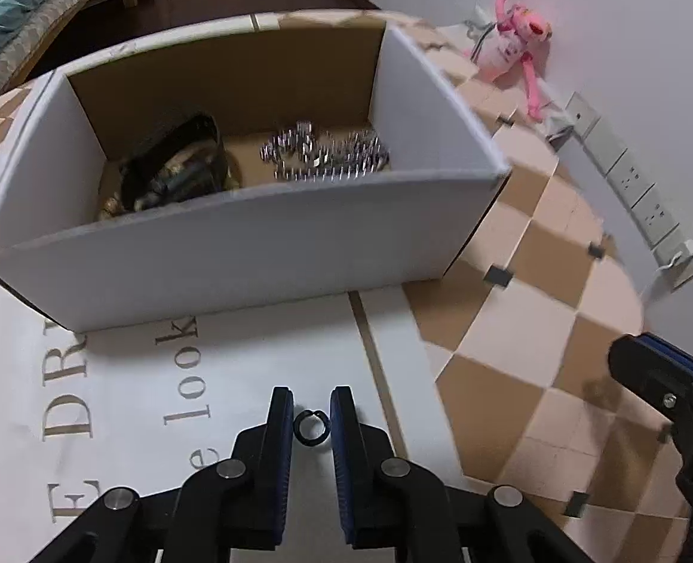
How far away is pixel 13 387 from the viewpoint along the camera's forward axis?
11.6cm

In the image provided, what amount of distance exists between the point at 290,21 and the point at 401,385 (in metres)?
0.351

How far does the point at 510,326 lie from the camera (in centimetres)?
16.2

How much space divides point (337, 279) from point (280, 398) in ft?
0.181

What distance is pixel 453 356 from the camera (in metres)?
0.152

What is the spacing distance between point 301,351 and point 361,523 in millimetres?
90

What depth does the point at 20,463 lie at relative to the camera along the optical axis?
10.0cm

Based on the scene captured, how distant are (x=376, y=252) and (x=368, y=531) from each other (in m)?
0.095

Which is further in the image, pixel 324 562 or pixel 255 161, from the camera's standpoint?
pixel 255 161

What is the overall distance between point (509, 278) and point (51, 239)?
193mm

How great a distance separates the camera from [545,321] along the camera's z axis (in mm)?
166

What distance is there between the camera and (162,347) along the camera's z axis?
0.139 meters

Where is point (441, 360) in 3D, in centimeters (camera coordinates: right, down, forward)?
(4.1, 3.3, 15.1)

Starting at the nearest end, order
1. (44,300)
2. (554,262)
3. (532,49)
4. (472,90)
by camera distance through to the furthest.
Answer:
(44,300) < (554,262) < (472,90) < (532,49)

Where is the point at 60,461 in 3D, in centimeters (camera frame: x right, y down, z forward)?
(-12.1, 7.6, 10.6)

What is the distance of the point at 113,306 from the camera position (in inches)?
4.80

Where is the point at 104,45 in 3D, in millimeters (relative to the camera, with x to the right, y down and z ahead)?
(-1051, -1109, 1135)

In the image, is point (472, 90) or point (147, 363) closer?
point (147, 363)

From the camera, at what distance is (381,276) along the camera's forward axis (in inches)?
6.05

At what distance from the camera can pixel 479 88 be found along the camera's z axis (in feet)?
0.868

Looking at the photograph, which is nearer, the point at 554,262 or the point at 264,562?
the point at 264,562

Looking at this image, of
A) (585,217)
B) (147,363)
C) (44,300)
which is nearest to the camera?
(44,300)

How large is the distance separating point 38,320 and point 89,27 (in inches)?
87.83
